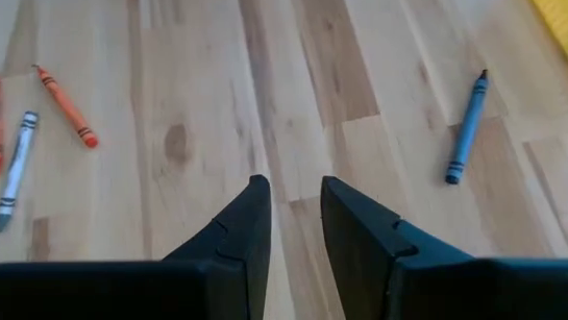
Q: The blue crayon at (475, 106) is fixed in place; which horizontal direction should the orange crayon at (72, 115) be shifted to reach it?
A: Right
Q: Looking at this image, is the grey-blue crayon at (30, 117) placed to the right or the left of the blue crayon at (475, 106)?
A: Left
